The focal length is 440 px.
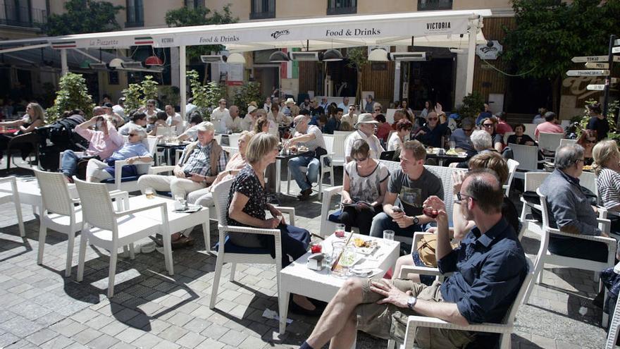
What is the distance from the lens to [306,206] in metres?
6.64

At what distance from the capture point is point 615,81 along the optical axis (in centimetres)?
1259

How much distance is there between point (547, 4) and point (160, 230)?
14.1 metres

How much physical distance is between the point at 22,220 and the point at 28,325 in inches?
90.7

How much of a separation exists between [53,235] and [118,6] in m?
21.0

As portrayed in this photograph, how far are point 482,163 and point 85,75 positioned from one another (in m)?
24.2

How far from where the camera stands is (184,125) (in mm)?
9578

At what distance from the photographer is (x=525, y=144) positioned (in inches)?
296

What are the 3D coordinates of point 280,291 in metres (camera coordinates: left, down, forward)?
(0.21, 0.83, 3.13)

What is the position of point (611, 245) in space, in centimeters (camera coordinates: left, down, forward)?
(-243, 57, 355)

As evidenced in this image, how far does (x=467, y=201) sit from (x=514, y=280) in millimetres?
475

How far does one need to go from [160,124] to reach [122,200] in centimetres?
514

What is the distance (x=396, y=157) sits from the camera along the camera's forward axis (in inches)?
243

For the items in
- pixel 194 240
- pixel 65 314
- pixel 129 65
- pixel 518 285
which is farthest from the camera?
pixel 129 65

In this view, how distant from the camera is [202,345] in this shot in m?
3.08

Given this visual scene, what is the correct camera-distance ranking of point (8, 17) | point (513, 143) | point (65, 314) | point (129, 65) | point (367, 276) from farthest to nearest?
point (8, 17) > point (129, 65) > point (513, 143) > point (65, 314) > point (367, 276)

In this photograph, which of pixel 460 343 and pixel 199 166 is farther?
pixel 199 166

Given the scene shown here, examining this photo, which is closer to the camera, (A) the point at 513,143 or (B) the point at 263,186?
(B) the point at 263,186

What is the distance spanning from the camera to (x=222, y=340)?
313 centimetres

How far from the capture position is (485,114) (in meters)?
9.41

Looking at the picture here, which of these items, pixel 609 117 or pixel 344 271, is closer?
pixel 344 271

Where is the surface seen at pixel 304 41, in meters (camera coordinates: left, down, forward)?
(0.15, -3.69, 12.25)

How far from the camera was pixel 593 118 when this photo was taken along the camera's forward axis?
7.49 metres
